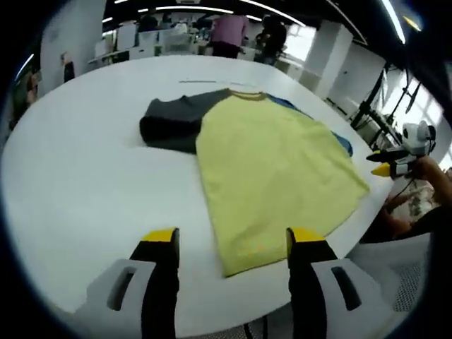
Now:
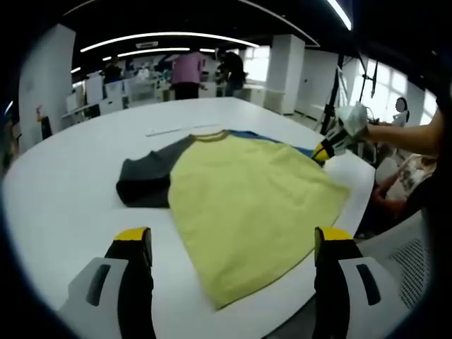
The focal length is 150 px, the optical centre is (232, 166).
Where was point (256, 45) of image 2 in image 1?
[302, 24]
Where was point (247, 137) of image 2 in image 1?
[284, 105]
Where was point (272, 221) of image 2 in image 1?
[297, 193]
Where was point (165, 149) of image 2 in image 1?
[199, 96]
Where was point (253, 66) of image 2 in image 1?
[294, 43]
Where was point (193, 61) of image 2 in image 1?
[236, 24]
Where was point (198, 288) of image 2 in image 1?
[210, 247]
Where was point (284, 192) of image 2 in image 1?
[313, 168]
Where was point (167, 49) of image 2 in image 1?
[208, 9]
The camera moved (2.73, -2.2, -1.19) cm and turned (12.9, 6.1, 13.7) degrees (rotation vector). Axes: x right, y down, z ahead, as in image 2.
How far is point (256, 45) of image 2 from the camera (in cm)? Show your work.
Same point in image 1: (302, 24)
Lens distortion: too large to triangulate
Estimated depth ≈ 434.6 cm
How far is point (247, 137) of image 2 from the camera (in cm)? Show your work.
Same point in image 1: (284, 105)
Lens distortion: too large to triangulate
Estimated depth ≈ 48.3 cm
